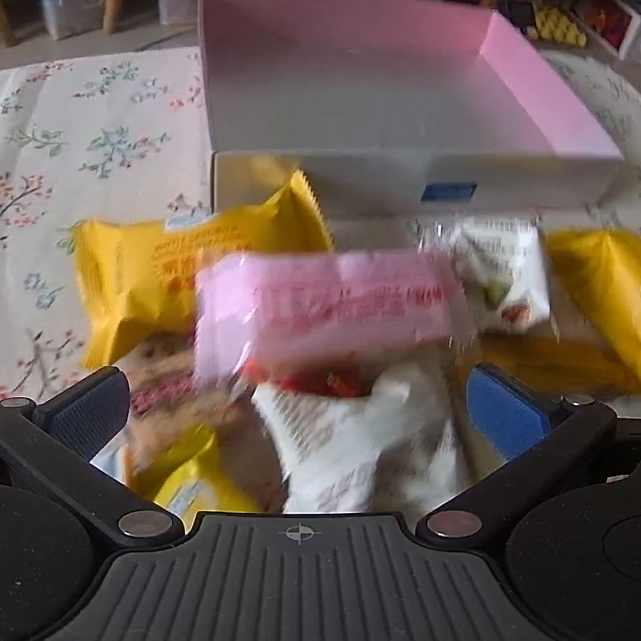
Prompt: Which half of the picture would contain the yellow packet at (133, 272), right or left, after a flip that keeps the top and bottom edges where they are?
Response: right

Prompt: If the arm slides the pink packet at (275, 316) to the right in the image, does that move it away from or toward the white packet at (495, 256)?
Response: toward

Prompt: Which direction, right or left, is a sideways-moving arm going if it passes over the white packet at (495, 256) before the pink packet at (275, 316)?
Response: left

